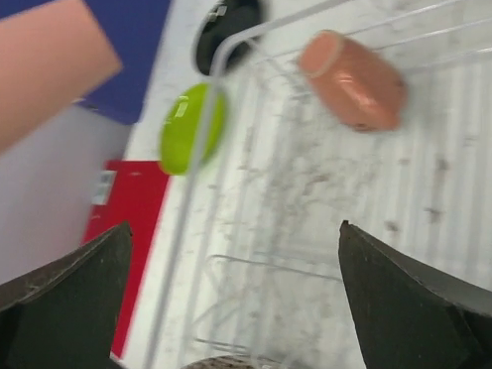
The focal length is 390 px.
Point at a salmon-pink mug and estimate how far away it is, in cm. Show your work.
Location: (358, 85)
Opposite edges: (305, 49), (399, 117)
Size in the image = √((399 − 305)² + (117 − 49)²) = 116 px
True size ≈ 9.7 cm
Distance from the camera = focal length × true size ÷ size in the image = 390 × 9.7 ÷ 116 = 32.6 cm
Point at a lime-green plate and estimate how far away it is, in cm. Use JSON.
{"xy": [178, 137], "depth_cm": 62.9}
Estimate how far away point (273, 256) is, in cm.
43.1
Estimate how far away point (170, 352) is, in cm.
50.4
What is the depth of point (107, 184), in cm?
76.0
